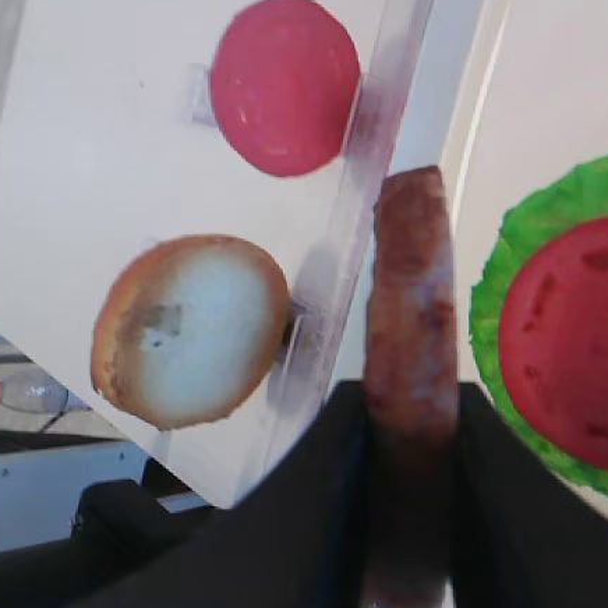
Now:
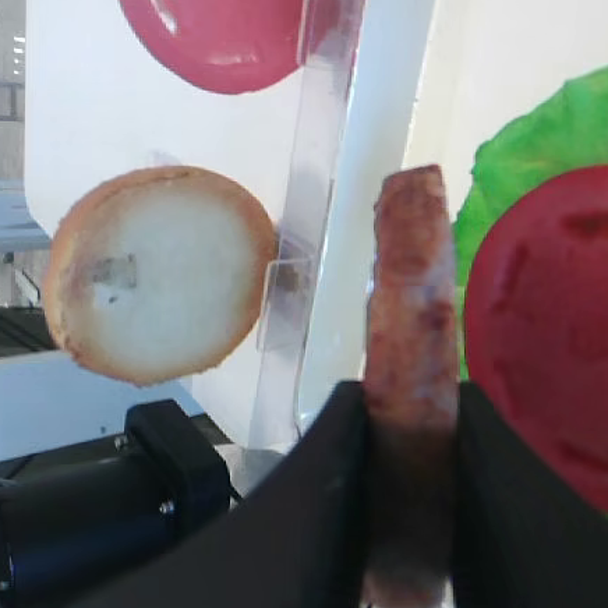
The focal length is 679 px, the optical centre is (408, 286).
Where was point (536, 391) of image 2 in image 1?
[565, 388]
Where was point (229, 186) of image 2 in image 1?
[261, 254]
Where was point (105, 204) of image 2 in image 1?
[165, 258]
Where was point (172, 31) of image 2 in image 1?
[244, 123]
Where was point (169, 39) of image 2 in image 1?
[242, 129]
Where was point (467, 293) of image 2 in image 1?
[501, 319]
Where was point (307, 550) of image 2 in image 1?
on the gripper
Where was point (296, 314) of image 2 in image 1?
[304, 368]
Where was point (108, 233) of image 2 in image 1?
[164, 284]
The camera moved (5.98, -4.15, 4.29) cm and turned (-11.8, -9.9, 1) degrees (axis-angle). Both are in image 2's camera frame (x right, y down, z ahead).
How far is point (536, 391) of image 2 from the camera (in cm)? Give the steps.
Same point in image 1: (565, 388)
Lens distortion: small
With the camera's turn undone = (565, 388) rotated by (11.8, 9.9, -1) degrees = (694, 245)
Parallax in x = 694 − 536 = 158 px
Pixels from centre = 694 − 408 = 286 px
Depth = (focal length × move right − pixels from centre × move ahead) ÷ parallax = (679 × 5.98 − 286 × 4.29) ÷ 158 = (4060.42 − 1226.94) ÷ 158 = 2833.48 ÷ 158 = 17.9 cm
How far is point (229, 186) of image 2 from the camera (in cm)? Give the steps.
Same point in image 1: (261, 254)
Lens distortion: small
With the camera's turn undone = (261, 254) rotated by (11.8, 9.9, -1) degrees = (377, 114)
Parallax in x = 377 − 229 = 148 px
Pixels from centre = 377 − 408 = -31 px
Depth = (focal length × move right − pixels from centre × move ahead) ÷ parallax = (679 × 5.98 − (-31) × 4.29) ÷ 148 = (4060.42 − (-132.99)) ÷ 148 = 4193.41 ÷ 148 = 28.3 cm
